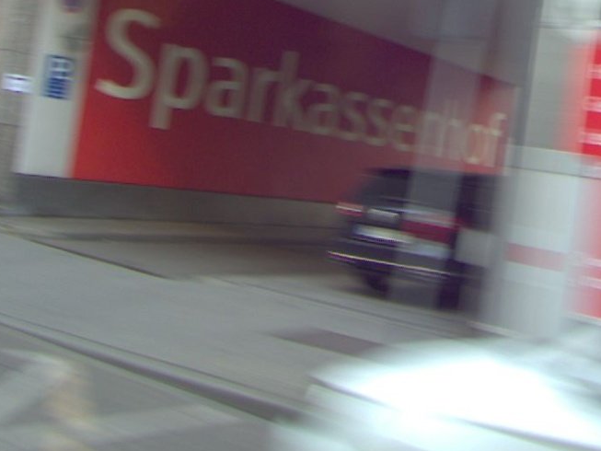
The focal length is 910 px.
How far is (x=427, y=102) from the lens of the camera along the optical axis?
20629 millimetres

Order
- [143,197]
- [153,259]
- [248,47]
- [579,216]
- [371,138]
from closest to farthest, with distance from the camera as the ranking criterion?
1. [579,216]
2. [153,259]
3. [143,197]
4. [248,47]
5. [371,138]

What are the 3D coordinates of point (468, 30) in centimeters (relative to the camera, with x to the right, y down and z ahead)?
(104, -116, 550)

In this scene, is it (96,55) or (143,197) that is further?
(143,197)

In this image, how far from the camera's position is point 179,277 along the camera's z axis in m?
10.9

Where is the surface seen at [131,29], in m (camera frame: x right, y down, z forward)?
(-2.54, -2.91, 14.48)

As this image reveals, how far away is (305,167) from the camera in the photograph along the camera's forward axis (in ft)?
58.7

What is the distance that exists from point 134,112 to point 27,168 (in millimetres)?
1916

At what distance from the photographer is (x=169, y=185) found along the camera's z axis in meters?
15.6

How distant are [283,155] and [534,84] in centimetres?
990

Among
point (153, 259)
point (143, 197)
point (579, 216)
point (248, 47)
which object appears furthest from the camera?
point (248, 47)

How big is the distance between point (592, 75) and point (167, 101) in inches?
358

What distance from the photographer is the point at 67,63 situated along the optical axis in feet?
45.2

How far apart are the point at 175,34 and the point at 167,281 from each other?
231 inches

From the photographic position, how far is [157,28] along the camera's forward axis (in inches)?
584

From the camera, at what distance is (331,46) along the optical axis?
17.9m

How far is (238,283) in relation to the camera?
10183 millimetres

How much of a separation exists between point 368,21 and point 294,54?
1512 millimetres

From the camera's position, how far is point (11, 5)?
13.1 m

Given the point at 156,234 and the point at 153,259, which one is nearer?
the point at 153,259

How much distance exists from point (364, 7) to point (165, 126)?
3859 millimetres

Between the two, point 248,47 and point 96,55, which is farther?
point 248,47

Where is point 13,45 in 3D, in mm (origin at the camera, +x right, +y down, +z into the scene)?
(-3818, -2381, 13130)
